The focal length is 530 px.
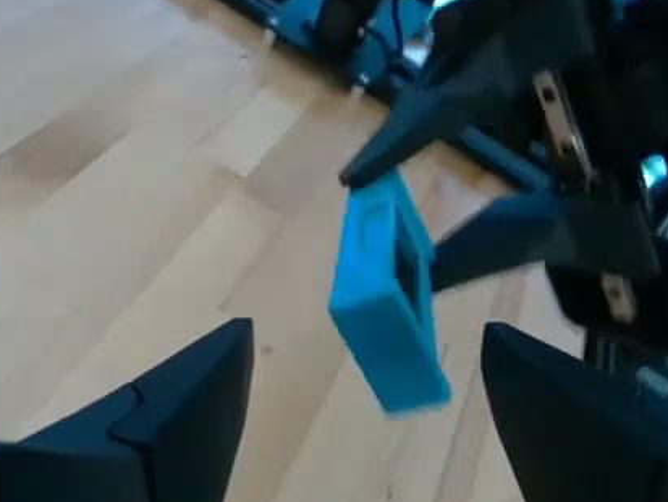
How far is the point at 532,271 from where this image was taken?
1.647ft

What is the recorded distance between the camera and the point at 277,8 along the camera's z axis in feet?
1.767

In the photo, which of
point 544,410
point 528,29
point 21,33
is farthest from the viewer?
point 21,33

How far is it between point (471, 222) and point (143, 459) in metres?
0.155

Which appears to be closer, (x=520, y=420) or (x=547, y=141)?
(x=520, y=420)

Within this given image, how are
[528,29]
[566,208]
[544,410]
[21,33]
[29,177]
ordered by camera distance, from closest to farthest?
[544,410], [528,29], [566,208], [29,177], [21,33]

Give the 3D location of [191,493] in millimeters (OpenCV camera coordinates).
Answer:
(-20, 34, 72)

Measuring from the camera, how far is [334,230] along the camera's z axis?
0.435 metres

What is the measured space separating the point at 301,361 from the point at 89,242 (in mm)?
165

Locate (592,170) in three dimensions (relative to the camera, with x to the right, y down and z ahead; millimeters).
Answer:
(91, -28, 188)

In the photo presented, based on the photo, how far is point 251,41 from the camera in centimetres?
53.2

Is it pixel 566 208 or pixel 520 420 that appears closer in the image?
pixel 520 420

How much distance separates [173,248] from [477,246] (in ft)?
0.848

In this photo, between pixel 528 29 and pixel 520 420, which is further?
pixel 528 29

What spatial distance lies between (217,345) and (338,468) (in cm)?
26.8

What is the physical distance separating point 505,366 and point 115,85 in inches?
16.96

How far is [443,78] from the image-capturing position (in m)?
0.175

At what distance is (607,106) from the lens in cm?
17.4

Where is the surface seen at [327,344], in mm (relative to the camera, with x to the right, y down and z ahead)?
(-5, 67, 375)

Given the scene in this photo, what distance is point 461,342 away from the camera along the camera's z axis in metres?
0.422

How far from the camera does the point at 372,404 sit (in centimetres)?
36.3

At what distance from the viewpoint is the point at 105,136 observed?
400 mm

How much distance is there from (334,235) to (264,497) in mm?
207
